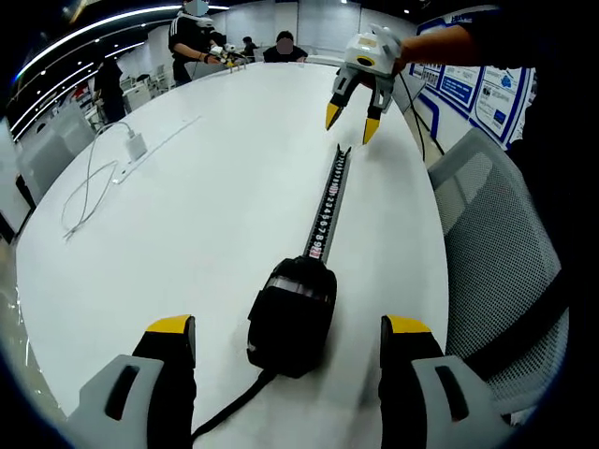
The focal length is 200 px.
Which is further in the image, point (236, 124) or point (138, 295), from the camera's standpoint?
point (236, 124)

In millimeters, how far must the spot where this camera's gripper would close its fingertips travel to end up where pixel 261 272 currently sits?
90

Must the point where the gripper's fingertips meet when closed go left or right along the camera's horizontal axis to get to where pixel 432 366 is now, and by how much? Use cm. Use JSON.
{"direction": "right", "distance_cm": 5.4}

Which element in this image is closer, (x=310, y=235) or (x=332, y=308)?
(x=332, y=308)

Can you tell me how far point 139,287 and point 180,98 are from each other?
80.5 centimetres

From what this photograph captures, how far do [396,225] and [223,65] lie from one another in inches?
62.11

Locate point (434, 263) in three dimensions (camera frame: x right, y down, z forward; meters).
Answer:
(0.190, 0.048, 0.216)

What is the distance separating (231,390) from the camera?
123mm

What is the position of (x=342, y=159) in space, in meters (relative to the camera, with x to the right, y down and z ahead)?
(0.077, -0.111, 0.302)

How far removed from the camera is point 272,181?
0.279 m

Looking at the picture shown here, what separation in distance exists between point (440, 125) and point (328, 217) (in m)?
3.205

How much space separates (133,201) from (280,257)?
0.265m

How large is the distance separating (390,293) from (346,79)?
1.086ft

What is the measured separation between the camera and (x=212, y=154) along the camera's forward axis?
317 millimetres

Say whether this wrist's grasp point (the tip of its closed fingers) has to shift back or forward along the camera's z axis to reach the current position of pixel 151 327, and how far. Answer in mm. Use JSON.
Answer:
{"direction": "back", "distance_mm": 39}

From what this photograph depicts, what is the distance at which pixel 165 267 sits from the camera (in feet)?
0.619

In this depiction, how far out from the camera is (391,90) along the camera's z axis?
23.9 cm

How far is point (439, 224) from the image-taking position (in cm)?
25.5

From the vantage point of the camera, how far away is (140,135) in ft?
0.966

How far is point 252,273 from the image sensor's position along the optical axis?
195mm

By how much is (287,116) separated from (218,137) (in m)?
0.181

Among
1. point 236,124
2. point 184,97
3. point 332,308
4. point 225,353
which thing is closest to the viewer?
point 332,308

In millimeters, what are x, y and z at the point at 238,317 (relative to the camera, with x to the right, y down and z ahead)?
(-53, 84, 167)

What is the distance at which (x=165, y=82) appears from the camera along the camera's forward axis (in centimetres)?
306.4

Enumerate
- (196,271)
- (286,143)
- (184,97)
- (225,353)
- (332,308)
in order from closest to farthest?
1. (332,308)
2. (225,353)
3. (196,271)
4. (286,143)
5. (184,97)

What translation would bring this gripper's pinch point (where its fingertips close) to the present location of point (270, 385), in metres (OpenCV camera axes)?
(-0.025, 0.077, 0.013)
